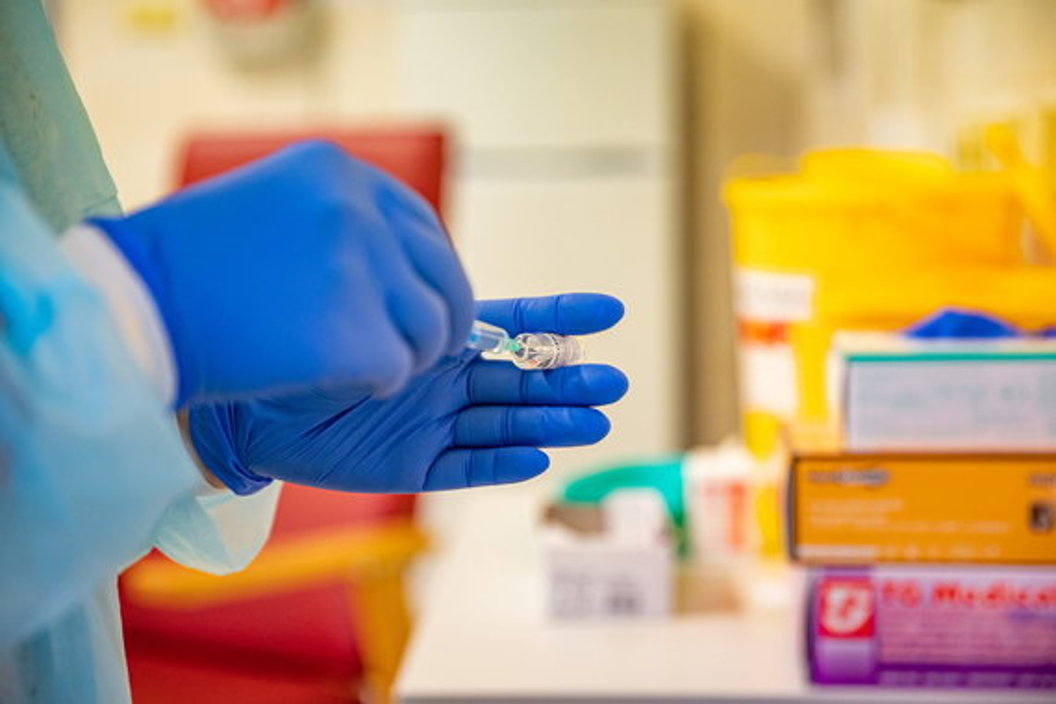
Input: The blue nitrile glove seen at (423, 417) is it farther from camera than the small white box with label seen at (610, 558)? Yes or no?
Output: No
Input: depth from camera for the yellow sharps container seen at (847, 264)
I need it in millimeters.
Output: Approx. 1220 millimeters
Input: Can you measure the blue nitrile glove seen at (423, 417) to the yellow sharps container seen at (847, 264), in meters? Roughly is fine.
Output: Approx. 0.43 meters
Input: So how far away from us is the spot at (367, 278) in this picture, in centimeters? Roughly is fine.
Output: Approx. 76 centimeters
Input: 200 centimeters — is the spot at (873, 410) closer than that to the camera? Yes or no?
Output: Yes
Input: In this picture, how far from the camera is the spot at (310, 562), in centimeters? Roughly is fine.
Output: Approx. 148 centimeters
